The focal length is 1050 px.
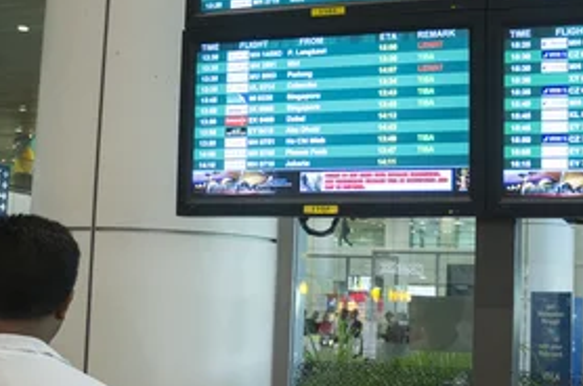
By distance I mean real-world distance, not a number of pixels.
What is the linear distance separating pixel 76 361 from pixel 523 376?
148 cm

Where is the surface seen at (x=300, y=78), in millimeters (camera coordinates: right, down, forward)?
(22, -263, 2425)

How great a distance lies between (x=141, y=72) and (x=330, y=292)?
1094mm

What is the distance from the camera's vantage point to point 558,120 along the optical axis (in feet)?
7.18

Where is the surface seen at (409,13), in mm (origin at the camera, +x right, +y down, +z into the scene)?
(262, -396, 2322)

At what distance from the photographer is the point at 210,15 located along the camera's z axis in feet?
8.26

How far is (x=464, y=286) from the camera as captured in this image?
357 cm

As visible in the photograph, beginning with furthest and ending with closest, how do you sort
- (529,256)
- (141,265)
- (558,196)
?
(529,256), (141,265), (558,196)

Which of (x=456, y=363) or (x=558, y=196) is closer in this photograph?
(x=558, y=196)

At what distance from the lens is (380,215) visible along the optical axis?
230 centimetres

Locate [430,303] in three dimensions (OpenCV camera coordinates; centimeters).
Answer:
(48, 38, 361)

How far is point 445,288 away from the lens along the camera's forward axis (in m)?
3.59

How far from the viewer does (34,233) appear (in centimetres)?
182

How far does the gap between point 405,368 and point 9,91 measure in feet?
45.4

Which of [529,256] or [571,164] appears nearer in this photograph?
[571,164]

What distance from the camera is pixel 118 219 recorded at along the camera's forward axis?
3076mm

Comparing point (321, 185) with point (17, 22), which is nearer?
point (321, 185)

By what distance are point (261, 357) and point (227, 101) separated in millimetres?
1046

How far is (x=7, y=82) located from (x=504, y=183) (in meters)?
14.8

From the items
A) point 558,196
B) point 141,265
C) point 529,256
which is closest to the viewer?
point 558,196

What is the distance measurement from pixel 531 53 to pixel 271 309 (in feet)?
4.58

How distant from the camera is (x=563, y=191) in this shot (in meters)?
2.16

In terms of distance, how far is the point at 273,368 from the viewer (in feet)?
11.2
